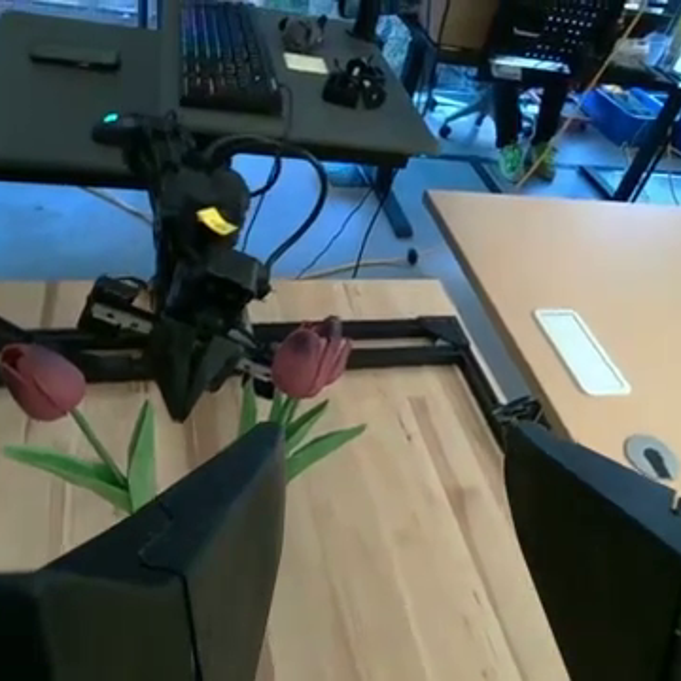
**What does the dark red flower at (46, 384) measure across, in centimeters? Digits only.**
4.6

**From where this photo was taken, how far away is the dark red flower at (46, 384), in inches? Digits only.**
12.8

